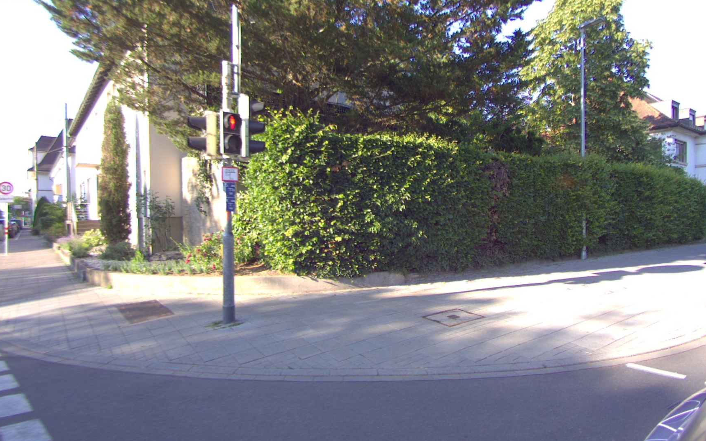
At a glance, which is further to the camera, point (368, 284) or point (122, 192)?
point (122, 192)

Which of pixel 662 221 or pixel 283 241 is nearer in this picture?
pixel 283 241

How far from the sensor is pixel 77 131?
2838 cm

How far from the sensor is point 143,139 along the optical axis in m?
12.6

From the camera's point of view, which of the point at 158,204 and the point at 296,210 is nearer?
the point at 296,210

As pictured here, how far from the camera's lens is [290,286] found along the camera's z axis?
7547 millimetres

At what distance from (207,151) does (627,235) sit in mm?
14972

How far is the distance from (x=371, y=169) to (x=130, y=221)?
384 inches

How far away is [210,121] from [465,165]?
5.53 m

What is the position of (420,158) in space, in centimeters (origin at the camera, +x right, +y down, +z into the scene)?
(133, -118, 804)

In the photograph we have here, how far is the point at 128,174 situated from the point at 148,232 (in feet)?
7.03

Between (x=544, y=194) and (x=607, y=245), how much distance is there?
4776 millimetres

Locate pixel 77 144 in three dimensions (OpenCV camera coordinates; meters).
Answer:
(-19.49, -5.18, 28.40)

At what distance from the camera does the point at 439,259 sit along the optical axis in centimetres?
902

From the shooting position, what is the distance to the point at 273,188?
7303 millimetres

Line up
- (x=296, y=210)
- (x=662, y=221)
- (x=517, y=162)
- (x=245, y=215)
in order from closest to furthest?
1. (x=296, y=210)
2. (x=245, y=215)
3. (x=517, y=162)
4. (x=662, y=221)

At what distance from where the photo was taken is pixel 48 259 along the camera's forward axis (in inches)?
565

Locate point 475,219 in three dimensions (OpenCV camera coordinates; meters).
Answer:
(2.78, -0.02, 9.33)

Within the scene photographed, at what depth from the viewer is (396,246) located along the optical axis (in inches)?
321

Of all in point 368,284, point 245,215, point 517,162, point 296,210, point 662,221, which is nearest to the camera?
point 296,210

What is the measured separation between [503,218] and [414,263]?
9.72 feet

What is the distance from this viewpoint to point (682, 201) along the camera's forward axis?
1729 cm

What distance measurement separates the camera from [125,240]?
1279 cm
